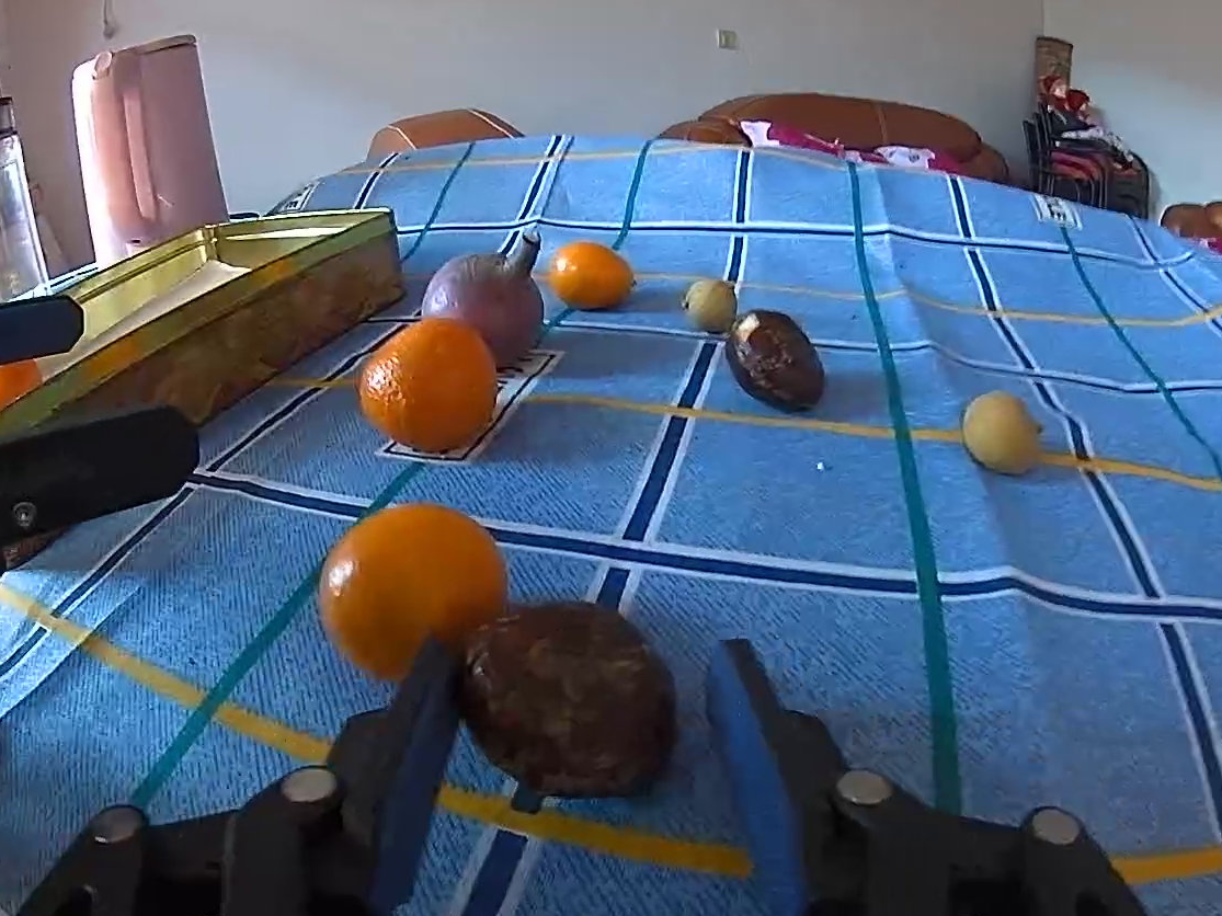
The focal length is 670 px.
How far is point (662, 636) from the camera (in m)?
0.147
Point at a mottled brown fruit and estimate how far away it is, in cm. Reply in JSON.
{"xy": [569, 699], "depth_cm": 9.8}
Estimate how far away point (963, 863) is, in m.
0.062
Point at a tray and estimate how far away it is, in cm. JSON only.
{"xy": [216, 309], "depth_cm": 25.0}
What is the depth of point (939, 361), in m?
0.254
